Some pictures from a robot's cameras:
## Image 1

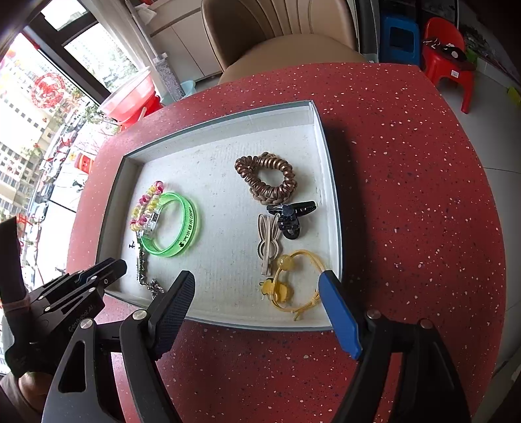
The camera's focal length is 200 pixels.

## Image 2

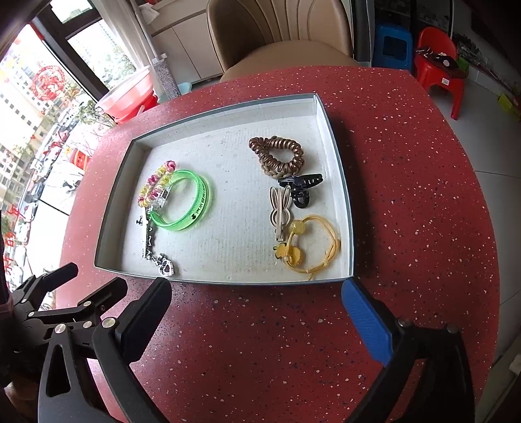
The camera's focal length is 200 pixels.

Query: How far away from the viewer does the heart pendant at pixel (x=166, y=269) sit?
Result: 19.2 cm
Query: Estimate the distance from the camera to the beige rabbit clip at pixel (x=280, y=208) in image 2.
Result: 18.7 cm
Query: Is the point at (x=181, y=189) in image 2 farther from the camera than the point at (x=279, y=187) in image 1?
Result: Yes
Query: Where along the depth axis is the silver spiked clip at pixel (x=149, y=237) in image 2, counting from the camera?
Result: 20.9 cm
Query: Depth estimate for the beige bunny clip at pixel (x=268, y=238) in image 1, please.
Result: 17.2 cm
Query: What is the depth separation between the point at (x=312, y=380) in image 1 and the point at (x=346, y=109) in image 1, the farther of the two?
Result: 8.9 cm
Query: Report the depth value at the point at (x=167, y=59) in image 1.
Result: 103.7 cm
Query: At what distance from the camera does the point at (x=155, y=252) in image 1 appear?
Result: 19.0 cm
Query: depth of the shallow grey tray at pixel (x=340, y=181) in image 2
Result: 16.4 cm
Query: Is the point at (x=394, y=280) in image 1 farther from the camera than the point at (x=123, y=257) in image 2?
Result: No
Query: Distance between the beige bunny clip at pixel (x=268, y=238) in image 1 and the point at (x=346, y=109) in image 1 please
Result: 18.2 cm
